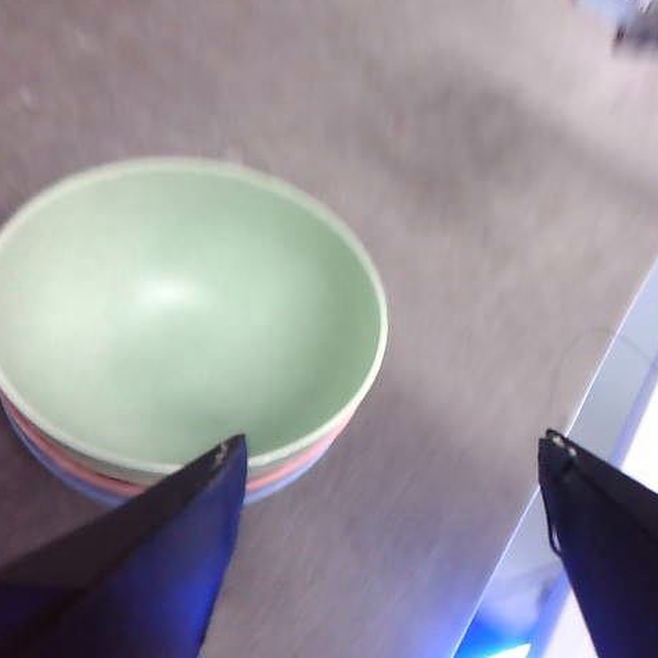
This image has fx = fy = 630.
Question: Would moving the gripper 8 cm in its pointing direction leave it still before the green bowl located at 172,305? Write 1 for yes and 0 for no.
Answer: 1

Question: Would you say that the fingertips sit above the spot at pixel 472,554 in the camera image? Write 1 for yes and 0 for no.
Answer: 1

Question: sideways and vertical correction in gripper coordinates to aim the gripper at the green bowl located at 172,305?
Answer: Left: 117 mm, down: 34 mm

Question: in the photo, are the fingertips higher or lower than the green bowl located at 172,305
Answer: Lower

